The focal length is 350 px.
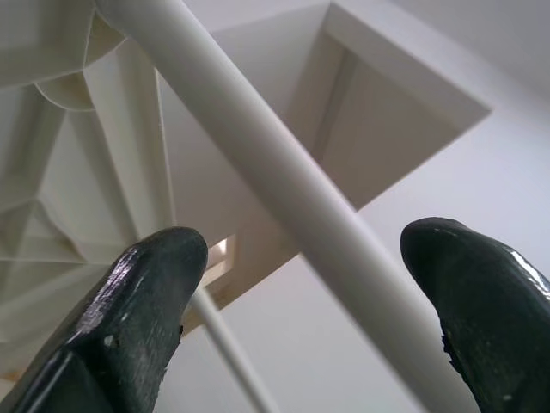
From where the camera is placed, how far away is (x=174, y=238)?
0.08 m

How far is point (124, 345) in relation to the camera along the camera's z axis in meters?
0.06

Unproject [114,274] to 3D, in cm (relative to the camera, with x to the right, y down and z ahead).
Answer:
(-3.2, 1.4, 6.8)

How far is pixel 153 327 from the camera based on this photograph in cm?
6.9

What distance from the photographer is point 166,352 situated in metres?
0.07

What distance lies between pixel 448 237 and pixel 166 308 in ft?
0.22

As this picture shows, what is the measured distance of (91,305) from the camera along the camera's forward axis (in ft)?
0.20

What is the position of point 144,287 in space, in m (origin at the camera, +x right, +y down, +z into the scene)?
(-0.025, 0.017, 0.067)

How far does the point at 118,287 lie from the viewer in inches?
2.51

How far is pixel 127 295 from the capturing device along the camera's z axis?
2.47 inches

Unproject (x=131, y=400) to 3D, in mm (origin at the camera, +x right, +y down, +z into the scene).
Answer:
(-27, 37, 64)

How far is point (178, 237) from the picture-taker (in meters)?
0.09

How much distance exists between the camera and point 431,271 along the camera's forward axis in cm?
8.8
